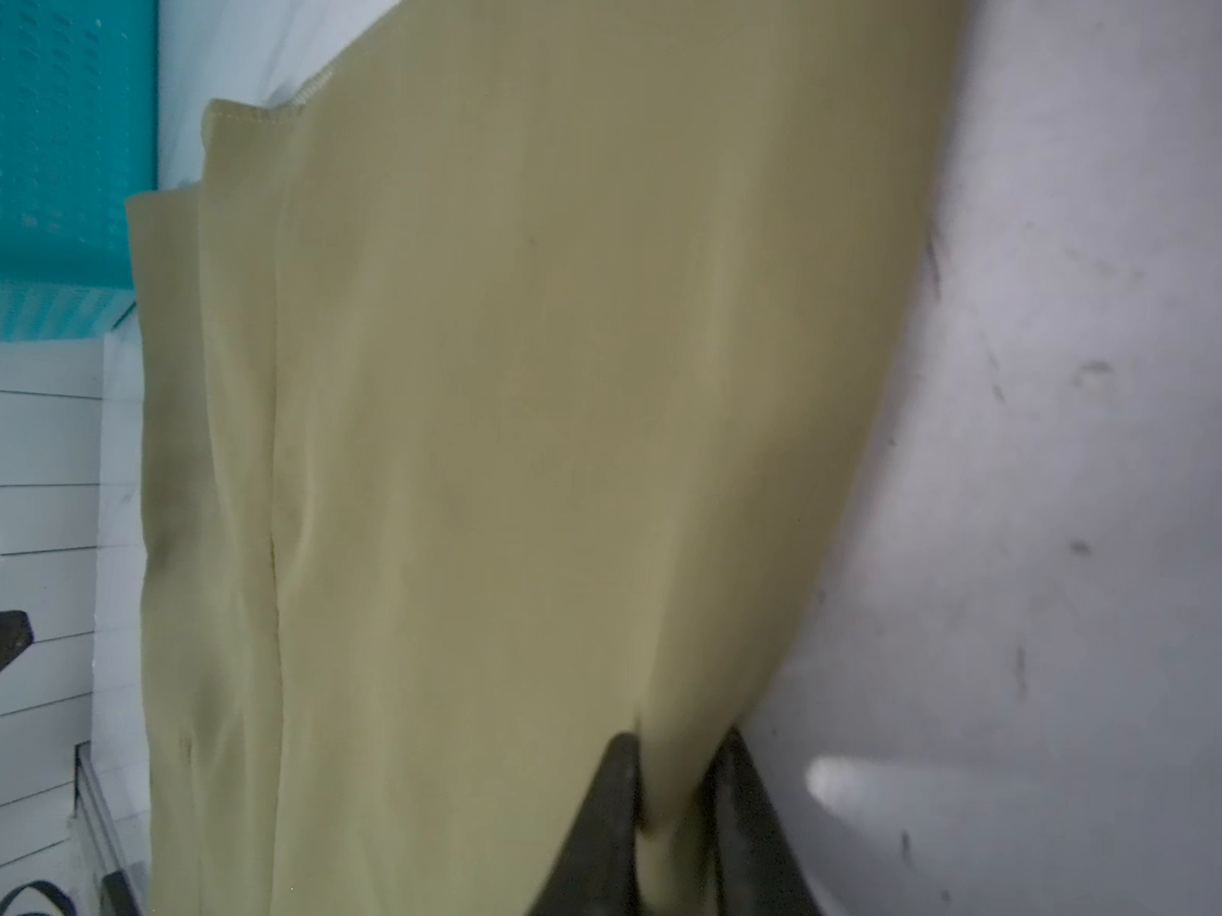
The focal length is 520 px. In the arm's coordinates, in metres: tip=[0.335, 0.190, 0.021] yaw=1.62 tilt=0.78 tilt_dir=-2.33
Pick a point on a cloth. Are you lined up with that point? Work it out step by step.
Cloth: at (527, 284)
Spot straight below the gripper: (680, 758)
Error right in the picture ≈ -0.035 m
Error up in the picture ≈ 0.088 m
Picture right, in the arm's axes = (cos(yaw), sin(yaw)) = (cos(1.62), sin(1.62)) = (-0.049, 0.999)
Picture up, in the arm's axes = (-sin(yaw), cos(yaw)) = (-0.999, -0.049)
Move = error right × picture right + error up × picture up = -0.035 × (-0.049, 0.999) + 0.088 × (-0.999, -0.049) = (-0.086, -0.039) m
New position = tip + move = (0.335, 0.190) + (-0.086, -0.039) = (0.249, 0.151) m
Length of the move = √((-0.086)² + (-0.039)²) = 0.094 m
Lined up (within 0.02 m)? 0.094 ≥ 0.02, so no
